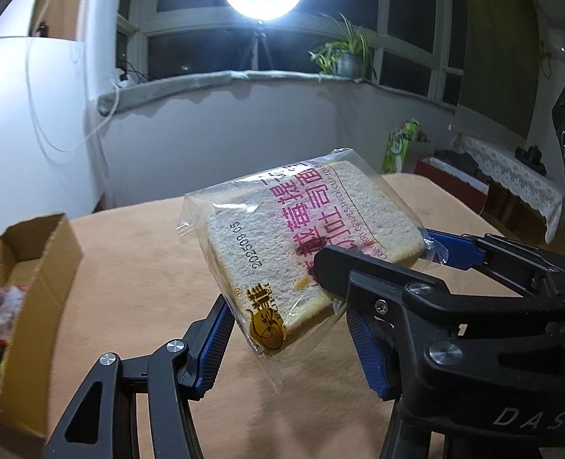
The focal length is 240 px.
[request] Which has the lower depth value, the potted plant seen at (343, 59) or the spot at (295, 289)?
[reply] the spot at (295, 289)
[request] distance from camera to the red cabinet seen at (449, 186)?
[reply] 29.0 inches
[request] In this picture, how far from the camera is the tan table seen at (137, 289)?
[reply] 8.4 inches
[request] What is the true 3D distance from the tan table seen at (137, 289) to the spot at (142, 104)?
[reply] 24.1 inches
